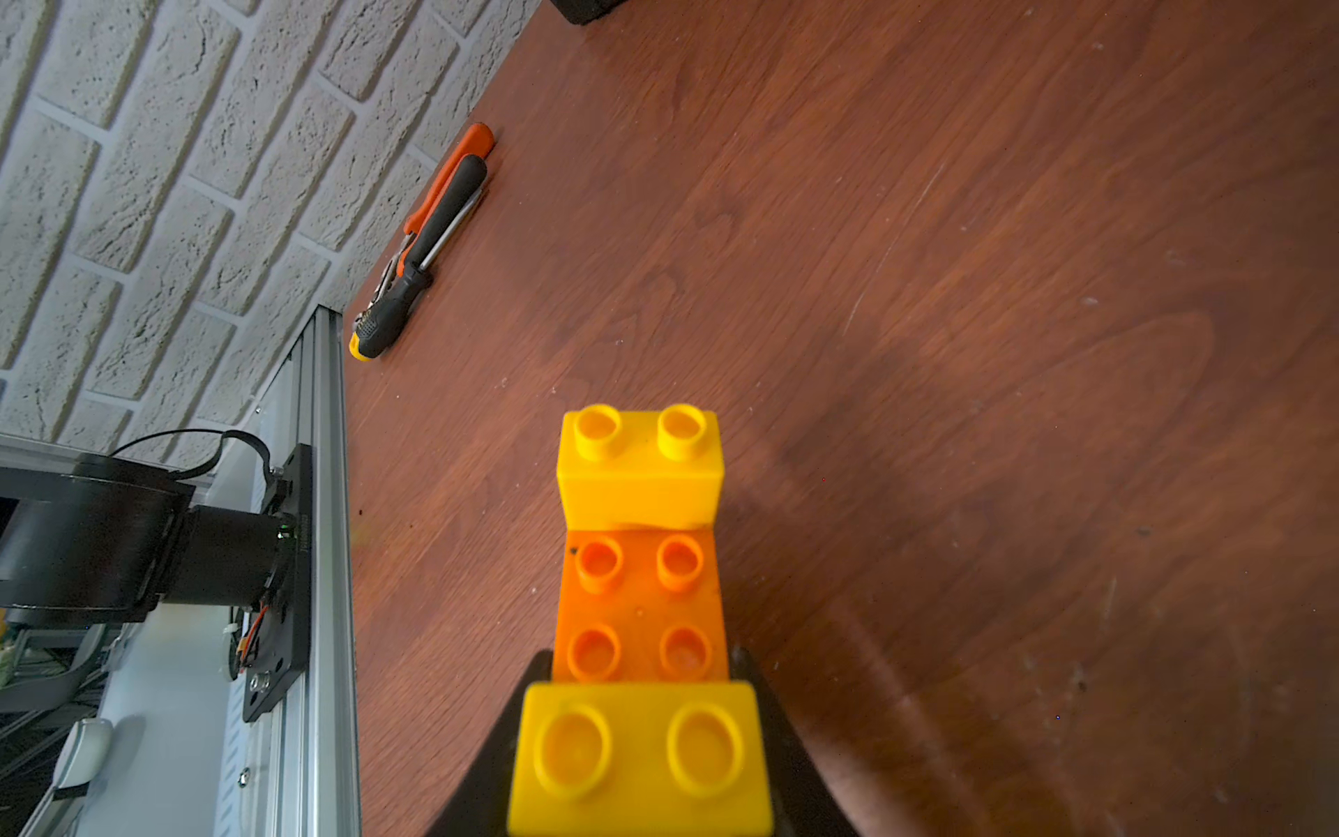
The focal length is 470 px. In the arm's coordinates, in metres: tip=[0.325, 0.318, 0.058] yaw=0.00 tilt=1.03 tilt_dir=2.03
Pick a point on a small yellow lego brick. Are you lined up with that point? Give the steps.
Small yellow lego brick: at (607, 742)
Where the gripper would land, going straight down: (745, 666)
Error right in the image ~ 0.020 m, ignoring height (the point only appears left of the landing spot because of the viewpoint)
Error up in the image ~ -0.004 m
Image right, in the arm's axes = (cos(yaw), sin(yaw)) = (cos(0.00), sin(0.00)) = (1.000, 0.000)
Image up, in the arm's axes = (-sin(yaw), cos(yaw)) = (0.000, 1.000)
Move = error right * image right + error up * image up = 0.020 * (1.000, 0.000) + (-0.004) * (0.000, 1.000) = (0.020, -0.004) m
New position = tip + move = (0.325, 0.318) + (0.020, -0.004) = (0.345, 0.314) m
Length of the move = sqrt(0.020**2 + (-0.004)**2) = 0.02040 m
Lined up (within 0.02 m)? 0.02040 >= 0.02, so no
